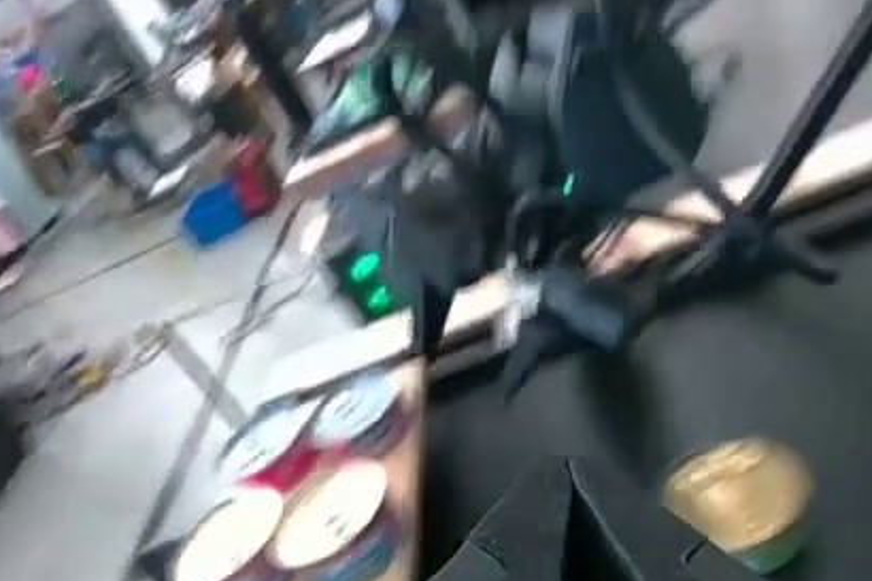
If the gold lid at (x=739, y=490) were slid sideways to the nearer side edge of the photo, which edge would it reach, right or left?
right

The gold lid would end up on which side, left or right, if the picture were turned through 360°?
right

